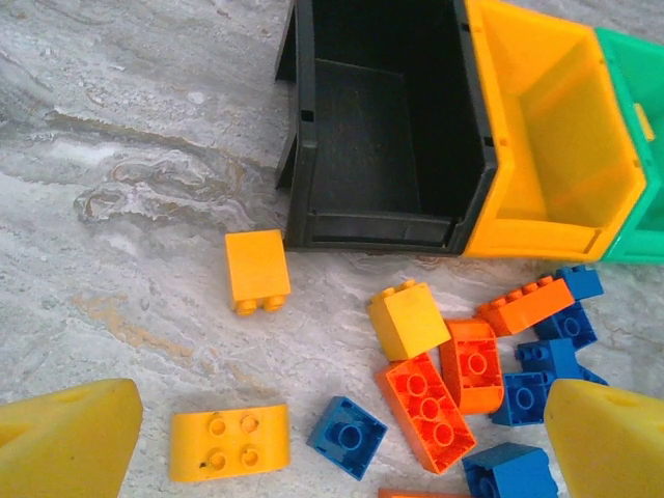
does the rounded yellow-orange brick at (x=228, y=443) exceed 330 mm in distance from the camera
Format: JSON
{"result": false}

does the small square blue brick at (x=348, y=436) exceed 160 mm in distance from the camera
Format: JSON
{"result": true}

does the point at (x=332, y=241) exceed 400 mm in distance from the camera
Format: JSON
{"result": false}

does the point at (x=546, y=52) exceed 690 mm in distance from the camera
Format: JSON
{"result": false}

does the point at (x=168, y=440) exceed 160 mm in distance from the camera
Format: JSON
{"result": true}

